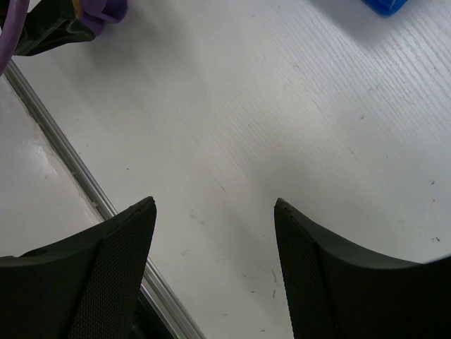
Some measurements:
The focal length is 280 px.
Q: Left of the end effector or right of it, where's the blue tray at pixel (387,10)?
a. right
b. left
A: a.
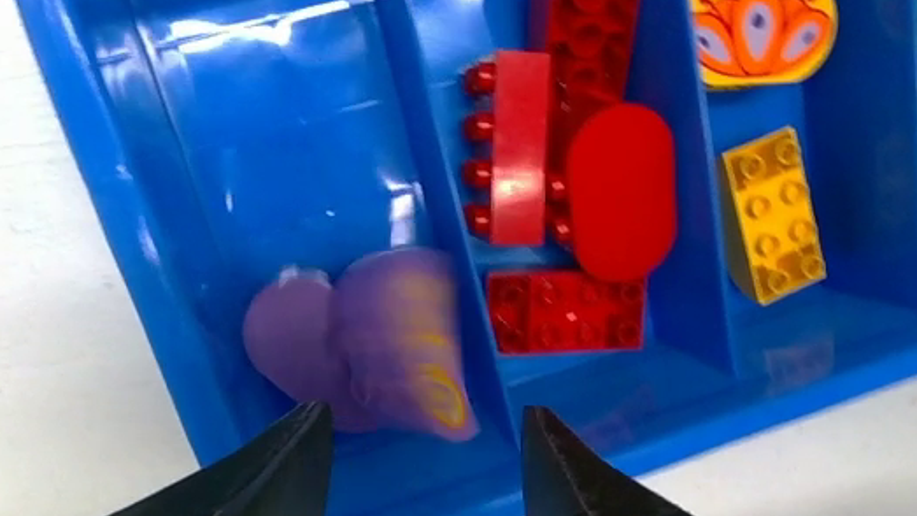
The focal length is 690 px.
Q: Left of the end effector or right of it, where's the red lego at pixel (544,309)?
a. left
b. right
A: b.
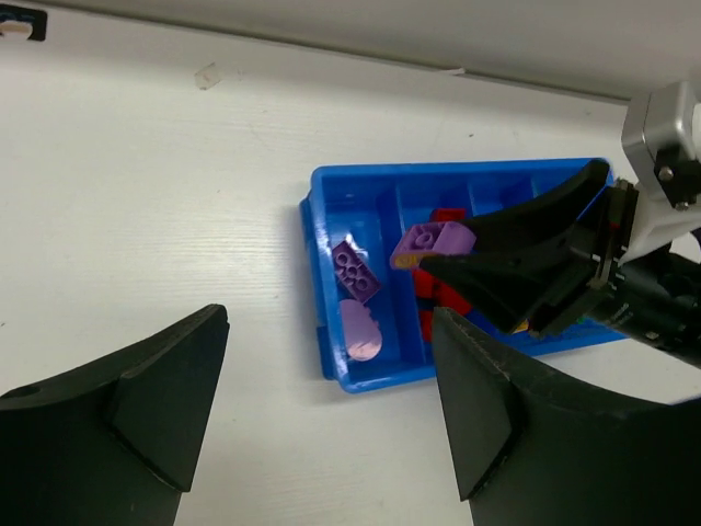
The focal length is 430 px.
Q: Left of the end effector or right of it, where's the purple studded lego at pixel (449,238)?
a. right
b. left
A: a.
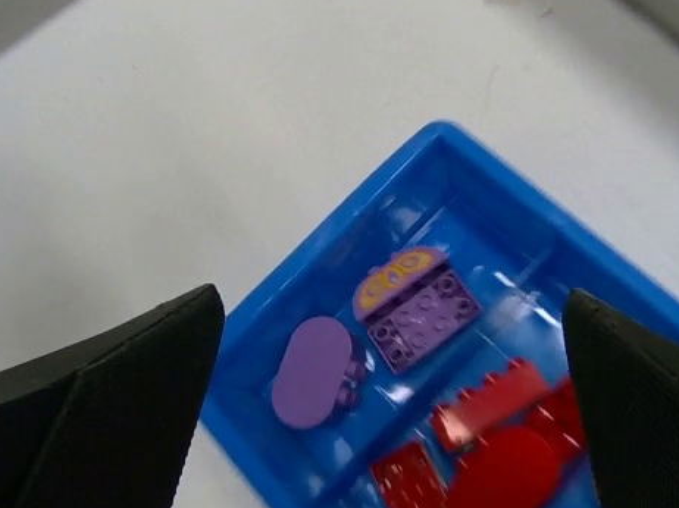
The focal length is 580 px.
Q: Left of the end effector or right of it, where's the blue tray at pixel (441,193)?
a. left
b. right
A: b.
